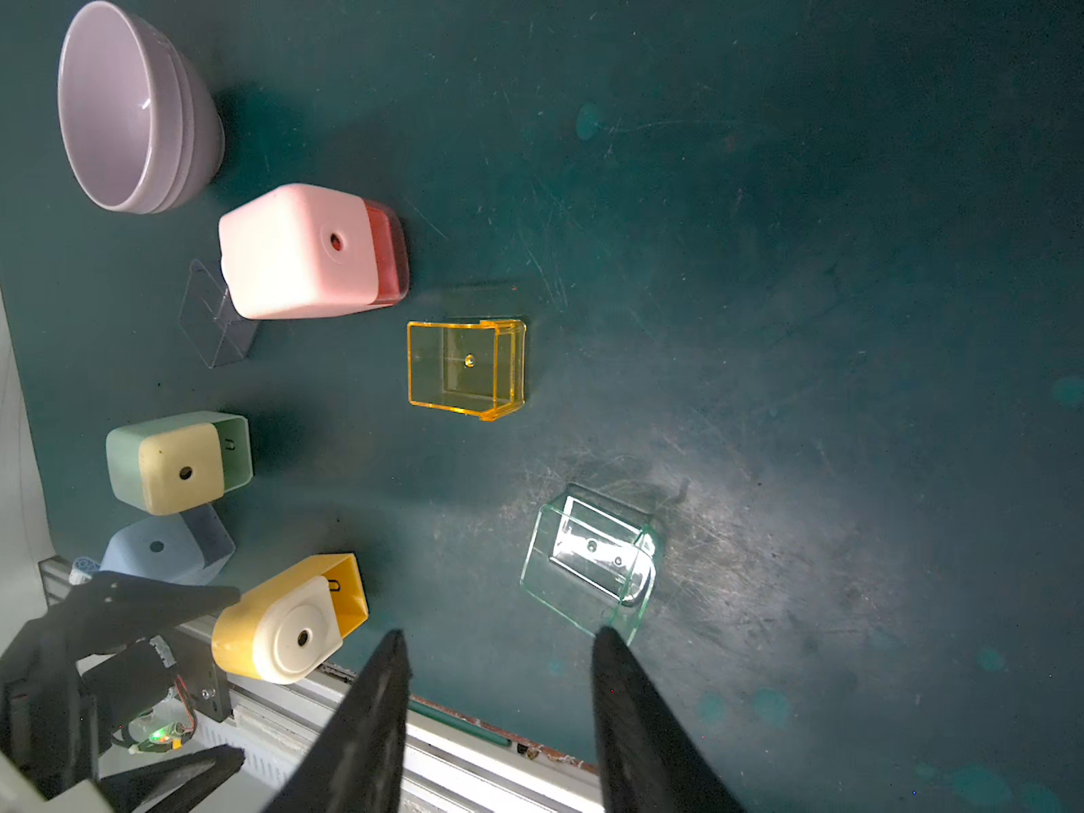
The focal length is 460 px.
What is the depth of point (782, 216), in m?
0.192
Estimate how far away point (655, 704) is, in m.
0.073
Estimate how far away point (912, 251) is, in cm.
17.4
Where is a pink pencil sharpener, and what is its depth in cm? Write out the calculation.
Pixel: (312, 244)
Edges: (221, 255), (403, 244)
Span in the image = √((403 - 221)² + (255 - 244)²) = 182 px
Actual span ≈ 9.6 cm
Depth = focal length × actual span / span in the image = 460 × 9.6 / 182 = 24.3 cm
